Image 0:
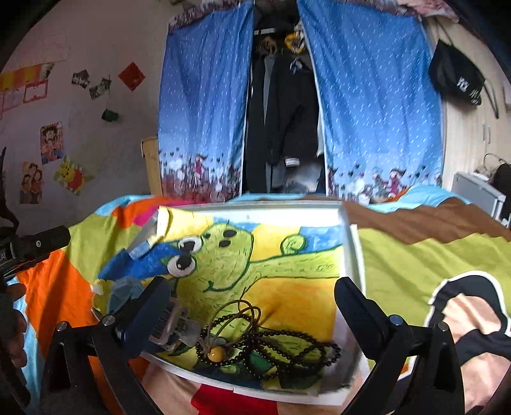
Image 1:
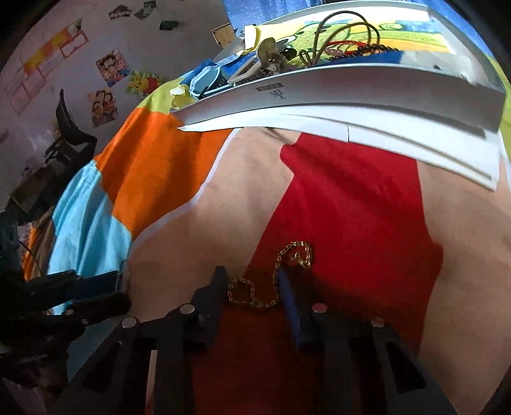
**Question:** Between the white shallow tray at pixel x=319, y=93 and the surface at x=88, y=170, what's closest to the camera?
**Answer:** The white shallow tray at pixel x=319, y=93

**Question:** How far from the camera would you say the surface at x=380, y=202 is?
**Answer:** ~9.3 centimeters

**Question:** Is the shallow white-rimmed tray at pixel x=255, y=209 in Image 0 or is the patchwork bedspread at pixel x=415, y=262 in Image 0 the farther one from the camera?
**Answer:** The shallow white-rimmed tray

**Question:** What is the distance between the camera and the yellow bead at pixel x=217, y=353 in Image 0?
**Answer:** ~15.9 centimeters

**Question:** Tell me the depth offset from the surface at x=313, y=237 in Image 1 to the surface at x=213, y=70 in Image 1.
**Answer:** ~8.8 centimeters

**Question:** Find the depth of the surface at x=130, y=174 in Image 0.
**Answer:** ~194.9 centimeters

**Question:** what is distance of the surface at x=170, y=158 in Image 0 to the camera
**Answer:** ~112.4 centimeters

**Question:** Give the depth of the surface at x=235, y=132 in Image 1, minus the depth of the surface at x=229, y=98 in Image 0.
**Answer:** -66.7 centimeters

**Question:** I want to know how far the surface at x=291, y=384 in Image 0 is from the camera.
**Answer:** ~13.1 centimeters

